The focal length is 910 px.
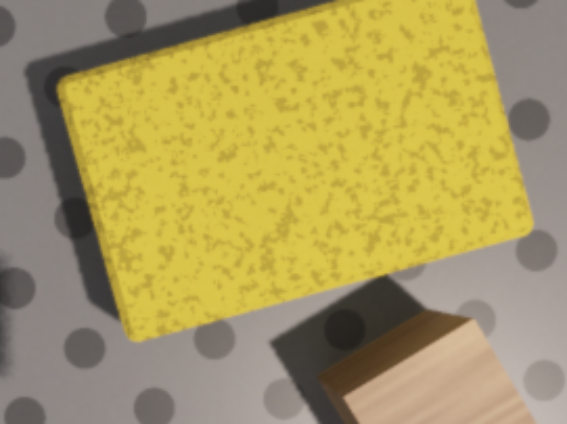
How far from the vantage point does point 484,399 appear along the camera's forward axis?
203mm

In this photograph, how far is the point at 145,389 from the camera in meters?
0.225

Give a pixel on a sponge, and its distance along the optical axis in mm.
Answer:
(296, 155), 206 mm

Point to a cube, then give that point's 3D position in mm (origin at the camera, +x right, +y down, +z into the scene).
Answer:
[434, 412], at (32, 44, 201)

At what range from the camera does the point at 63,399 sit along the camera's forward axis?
0.727 ft

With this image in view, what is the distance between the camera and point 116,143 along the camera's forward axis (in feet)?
0.658

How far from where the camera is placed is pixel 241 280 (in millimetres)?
203

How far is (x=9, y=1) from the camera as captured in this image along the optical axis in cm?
22.4

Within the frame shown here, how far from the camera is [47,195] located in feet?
0.732

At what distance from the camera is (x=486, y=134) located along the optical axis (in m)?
0.213
